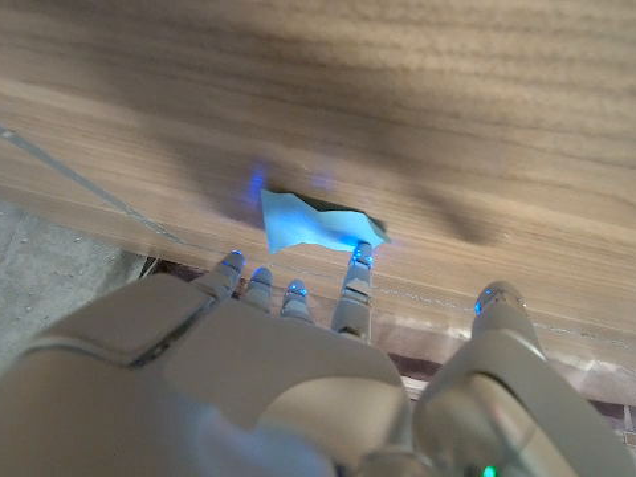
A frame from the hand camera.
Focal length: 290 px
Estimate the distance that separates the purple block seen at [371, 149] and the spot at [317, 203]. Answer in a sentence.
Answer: I don't see any purple block in this image.
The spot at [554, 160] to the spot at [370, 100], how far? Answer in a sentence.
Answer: Measured in 3D, the distance from the spot at [554, 160] to the spot at [370, 100] is 58 millimetres.
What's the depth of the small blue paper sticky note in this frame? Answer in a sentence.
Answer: From the lens, the small blue paper sticky note is about 162 millimetres away.
